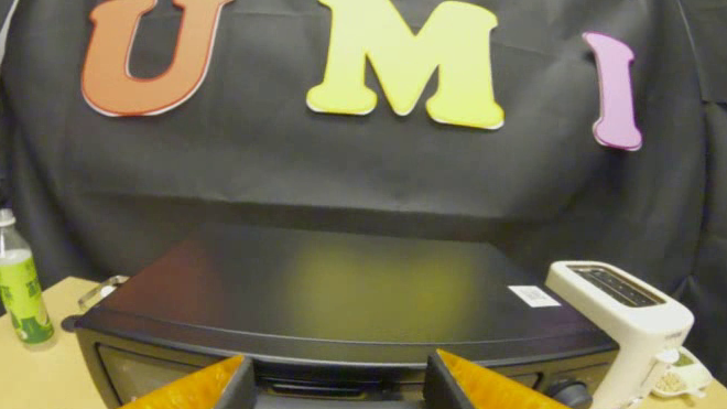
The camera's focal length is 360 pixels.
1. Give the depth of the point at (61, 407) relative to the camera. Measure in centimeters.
21.0 cm.
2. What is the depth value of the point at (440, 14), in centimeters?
57.7 cm.
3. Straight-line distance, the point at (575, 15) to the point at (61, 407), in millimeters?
1137 mm.
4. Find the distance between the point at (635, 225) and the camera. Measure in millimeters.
654 mm.
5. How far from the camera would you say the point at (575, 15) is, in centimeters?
59.2 cm.
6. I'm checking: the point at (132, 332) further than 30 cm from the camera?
No.
